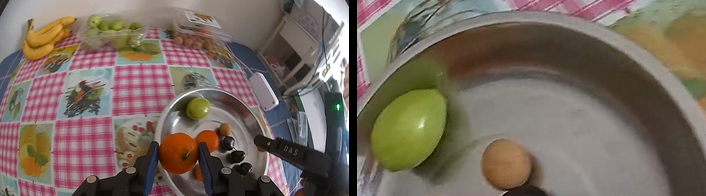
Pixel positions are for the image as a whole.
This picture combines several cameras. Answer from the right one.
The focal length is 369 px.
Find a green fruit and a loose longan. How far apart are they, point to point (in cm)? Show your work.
Green fruit: at (409, 129), depth ~ 19.3 cm
Loose longan: at (506, 163), depth ~ 18.2 cm
Difference across the image ~ 6.1 cm
Depth difference = 19.3 - 18.2 = 1.1 cm
Distance = sqrt(difference across the image**2 + depth difference**2) = sqrt(6.1**2 + 1.1**2) = 6.2 cm
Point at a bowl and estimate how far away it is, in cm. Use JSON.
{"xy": [633, 75], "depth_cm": 17.6}
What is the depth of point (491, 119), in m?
0.216
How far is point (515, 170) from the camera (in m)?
0.182
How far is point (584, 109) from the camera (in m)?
0.201
